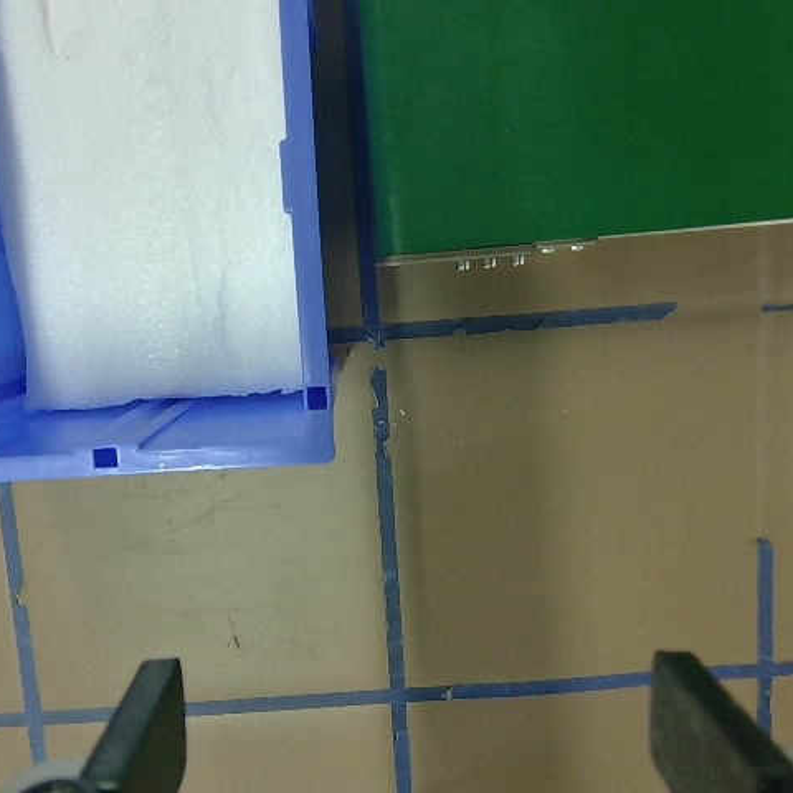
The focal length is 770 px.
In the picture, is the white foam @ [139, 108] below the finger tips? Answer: no
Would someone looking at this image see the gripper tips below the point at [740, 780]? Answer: no
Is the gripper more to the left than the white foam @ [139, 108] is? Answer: no
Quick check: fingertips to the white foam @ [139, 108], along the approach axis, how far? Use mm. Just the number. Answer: 262
